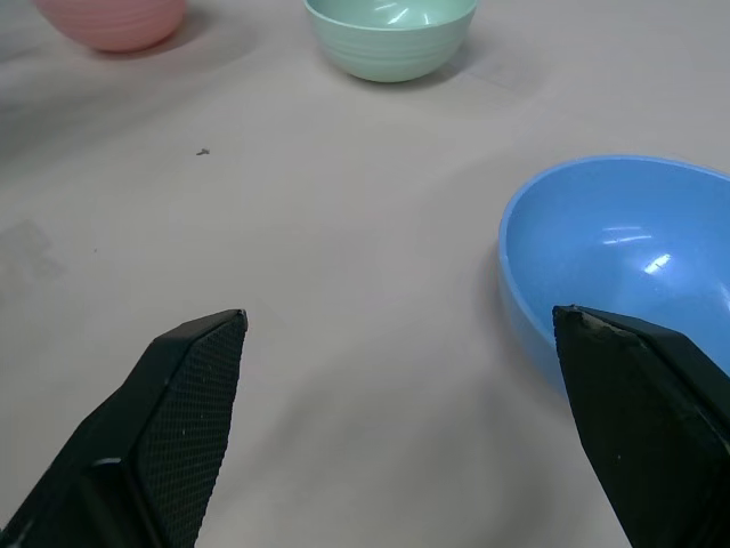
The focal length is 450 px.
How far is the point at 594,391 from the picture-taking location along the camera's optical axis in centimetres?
8.3

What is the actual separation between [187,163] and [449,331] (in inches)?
7.55

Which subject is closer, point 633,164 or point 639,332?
point 639,332

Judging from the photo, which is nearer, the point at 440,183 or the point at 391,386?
the point at 391,386

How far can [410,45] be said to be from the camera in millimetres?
296

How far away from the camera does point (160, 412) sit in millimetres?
63

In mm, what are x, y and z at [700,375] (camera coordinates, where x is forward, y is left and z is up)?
(65, -50, -15)

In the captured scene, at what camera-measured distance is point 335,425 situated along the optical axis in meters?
0.171

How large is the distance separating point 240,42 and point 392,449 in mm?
364

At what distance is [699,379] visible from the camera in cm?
6.4

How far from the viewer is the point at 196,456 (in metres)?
0.073

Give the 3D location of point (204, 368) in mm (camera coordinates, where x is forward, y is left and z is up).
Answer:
(79, 27, -17)

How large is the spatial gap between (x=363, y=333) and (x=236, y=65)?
0.891 feet

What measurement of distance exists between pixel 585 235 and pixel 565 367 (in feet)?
0.480

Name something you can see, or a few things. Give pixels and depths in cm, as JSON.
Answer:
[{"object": "blue bowl", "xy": [622, 257], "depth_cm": 21.7}]

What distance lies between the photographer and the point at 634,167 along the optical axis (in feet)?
0.685

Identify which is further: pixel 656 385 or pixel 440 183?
pixel 440 183

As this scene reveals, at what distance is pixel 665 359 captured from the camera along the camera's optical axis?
6.9 cm
